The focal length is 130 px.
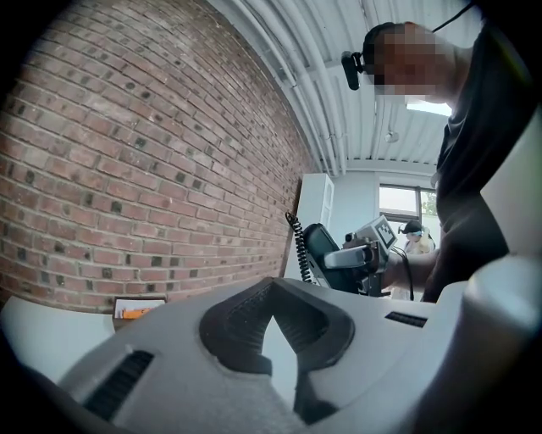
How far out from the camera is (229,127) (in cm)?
61.2

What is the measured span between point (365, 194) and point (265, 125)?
219.0 centimetres

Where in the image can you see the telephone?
(322, 254)

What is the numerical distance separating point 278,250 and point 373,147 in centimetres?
239.6

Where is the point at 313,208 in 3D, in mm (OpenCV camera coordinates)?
(442, -61, 1261)

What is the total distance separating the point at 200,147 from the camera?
1.648 feet

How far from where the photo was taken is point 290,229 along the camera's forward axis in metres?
1.402

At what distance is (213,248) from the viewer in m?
0.630

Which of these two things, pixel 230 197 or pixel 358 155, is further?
pixel 358 155

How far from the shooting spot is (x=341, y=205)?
7.207ft

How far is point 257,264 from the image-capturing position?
960mm

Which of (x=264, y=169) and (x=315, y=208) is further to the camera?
(x=315, y=208)

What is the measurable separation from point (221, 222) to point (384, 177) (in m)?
2.929

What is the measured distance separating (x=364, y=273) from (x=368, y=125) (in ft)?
7.410

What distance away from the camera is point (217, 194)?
2.025ft

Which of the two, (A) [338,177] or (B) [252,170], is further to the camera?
(A) [338,177]

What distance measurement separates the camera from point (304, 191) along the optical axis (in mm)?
1359

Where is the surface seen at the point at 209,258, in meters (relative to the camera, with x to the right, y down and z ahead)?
(-0.315, 0.225, 0.610)
